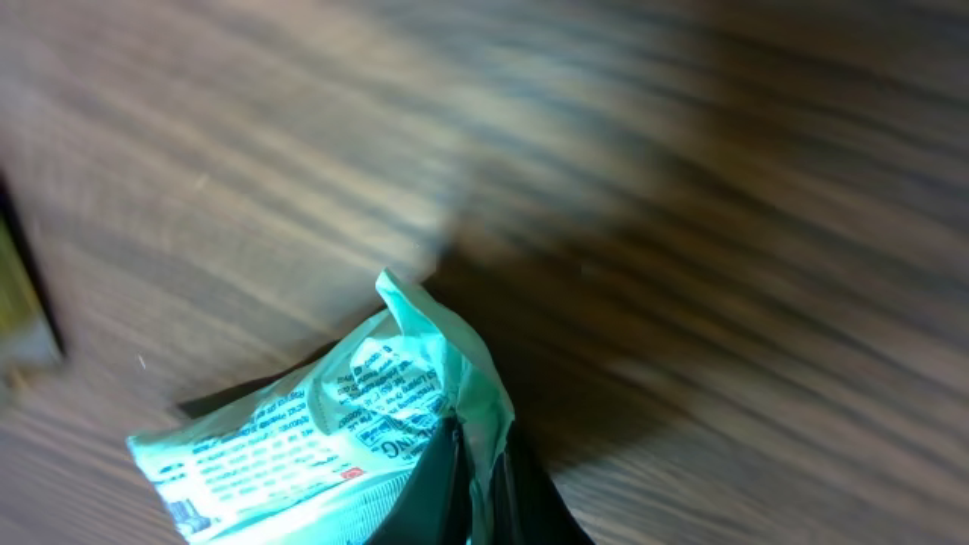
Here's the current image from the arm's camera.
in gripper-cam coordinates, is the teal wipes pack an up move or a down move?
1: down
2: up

1

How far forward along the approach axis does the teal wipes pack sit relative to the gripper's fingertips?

1.5cm

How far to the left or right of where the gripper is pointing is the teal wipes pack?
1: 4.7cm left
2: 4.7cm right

1

